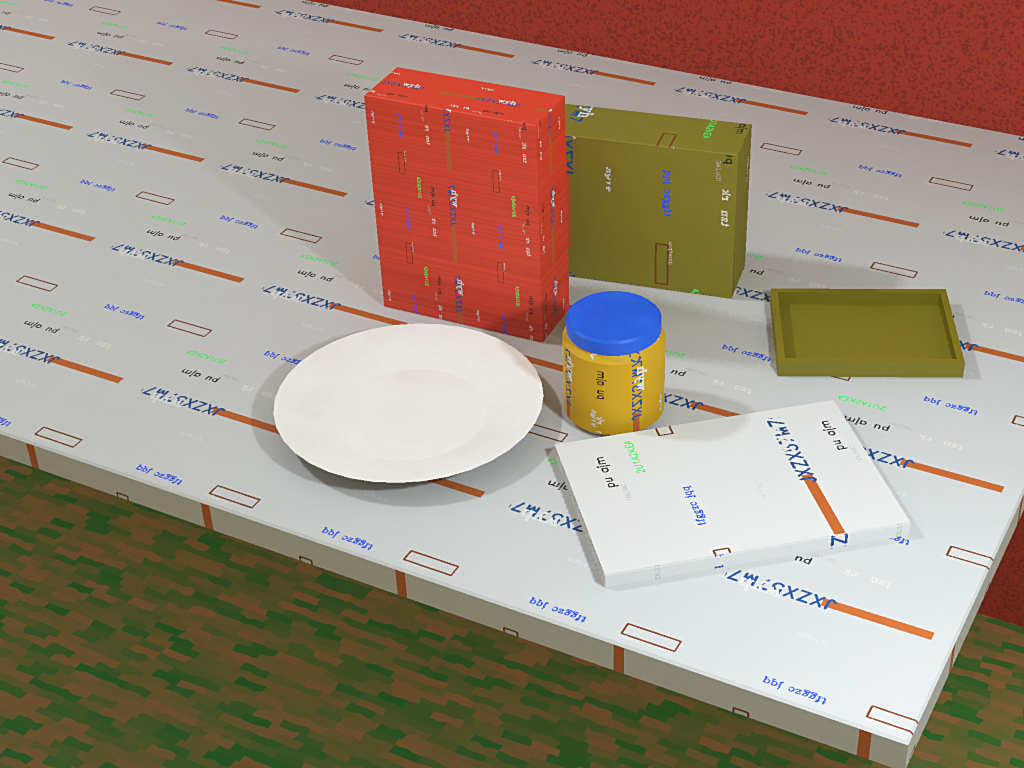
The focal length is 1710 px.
- Please determine how far apart the box at column 657, row 199 and the plate at column 408, row 403 are. [metres]
- 0.30 m
- How far away does the box at column 657, row 199 sit from the point where this was shot? [metres]
- 1.56 m
- Which one is closer up, the spot at column 987, row 601 or the jar at column 613, row 363?
- the jar at column 613, row 363
- distance from camera to the tray at column 865, row 333? [metres]
- 1.54 m
- Of the spot at column 626, row 541 and the spot at column 638, row 142, which has the smaller depth?
- the spot at column 626, row 541
